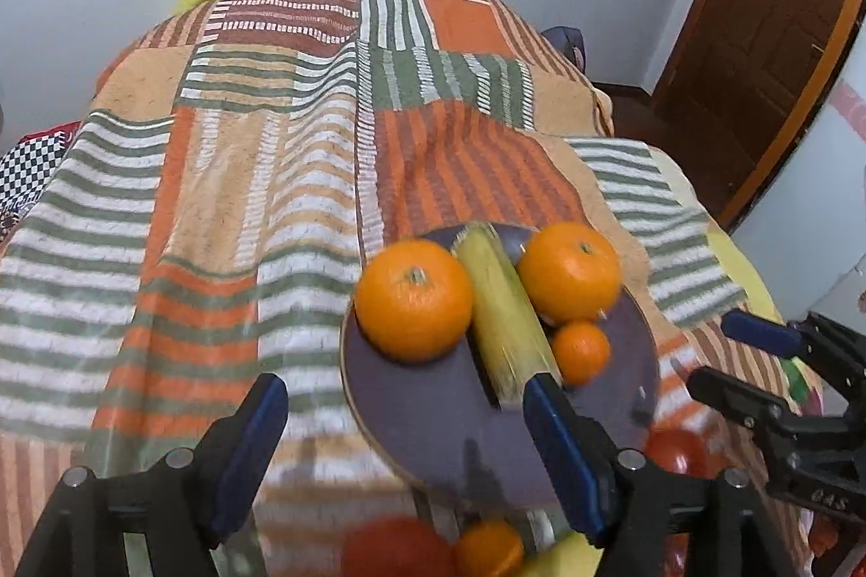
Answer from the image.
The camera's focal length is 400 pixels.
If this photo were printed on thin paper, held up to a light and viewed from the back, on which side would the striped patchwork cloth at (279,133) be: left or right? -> right
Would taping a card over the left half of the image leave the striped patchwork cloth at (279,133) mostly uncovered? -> no
